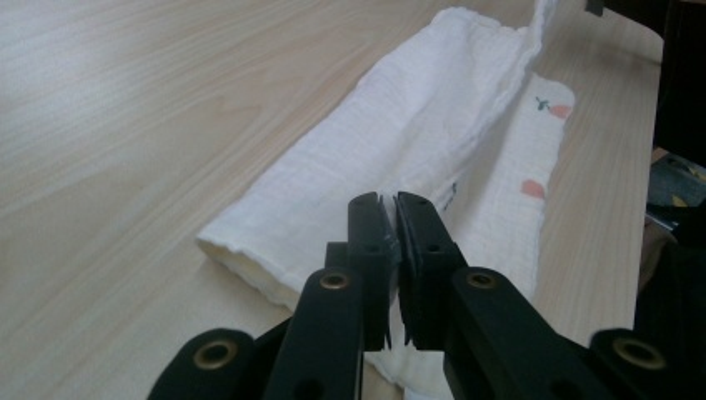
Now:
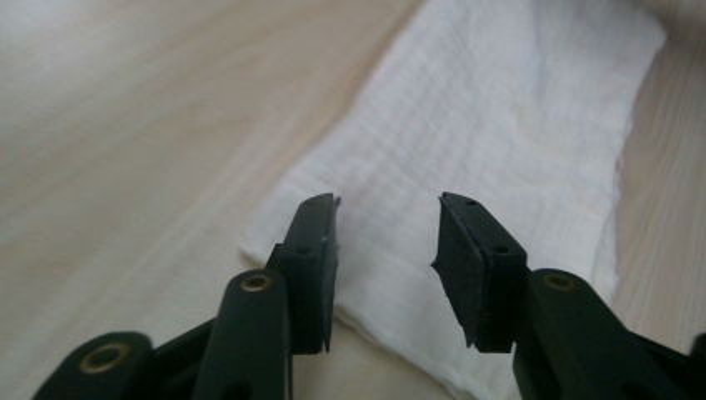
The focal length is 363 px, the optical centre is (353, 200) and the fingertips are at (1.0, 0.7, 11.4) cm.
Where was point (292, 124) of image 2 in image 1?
[288, 111]
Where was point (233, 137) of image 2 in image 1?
[248, 117]
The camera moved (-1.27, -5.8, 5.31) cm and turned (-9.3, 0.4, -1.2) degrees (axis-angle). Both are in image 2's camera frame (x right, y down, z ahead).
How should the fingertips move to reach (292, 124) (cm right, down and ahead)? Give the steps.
Same point in image 1: (288, 111)
Lens distortion: small
Corrected for the turn = (288, 111) rotated by (9.3, -0.4, 1.2) degrees = (284, 44)
Shift in y = 44 − 124 = -80 px
Pixels from centre = 44 − 200 = -156 px
Depth = (focal length × move down − pixels from centre × move ahead) ÷ shift = (363 × (-5.8) − (-156) × 5.31) ÷ (-80) = (-2105.4 − (-828.36)) ÷ (-80) = -1277.04 ÷ (-80) = 16.0 cm
Right of the camera = (x − centre x) × depth ÷ focal length = (292 − 353) × 16.0 ÷ 363 = -2.7 cm
Down from the camera = (y − centre y) × depth ÷ focal length = (124 − 200) × 16.0 ÷ 363 = -3.3 cm
Offset = (right, down, depth) − fingertips = (-2.7, -3.3, 16.0) − (1.0, 0.7, 11.4) = (-3.7, -4.0, 4.6) cm
If I closed now, would that point be between the fingertips? no
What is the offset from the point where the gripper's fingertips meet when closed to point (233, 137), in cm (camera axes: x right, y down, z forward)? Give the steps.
Same point in image 1: (248, 117)
Lens distortion: small
Corrected for the turn = (248, 117) rotated by (9.3, -0.4, 1.2) degrees = (242, 49)
Shift in y = 49 − 137 = -88 px
Pixels from centre = 49 − 200 = -151 px
Depth = (focal length × move down − pixels from centre × move ahead) ÷ shift = (363 × (-5.8) − (-151) × 5.31) ÷ (-88) = (-2105.4 − (-801.81)) ÷ (-88) = -1303.59 ÷ (-88) = 14.8 cm
Right of the camera = (x − centre x) × depth ÷ focal length = (233 − 353) × 14.8 ÷ 363 = -4.9 cm
Down from the camera = (y − centre y) × depth ÷ focal length = (137 − 200) × 14.8 ÷ 363 = -2.6 cm
Offset = (right, down, depth) − fingertips = (-4.9, -2.6, 14.8) − (1.0, 0.7, 11.4) = (-5.9, -3.3, 3.4) cm
If I closed now, would that point be between the fingertips? no
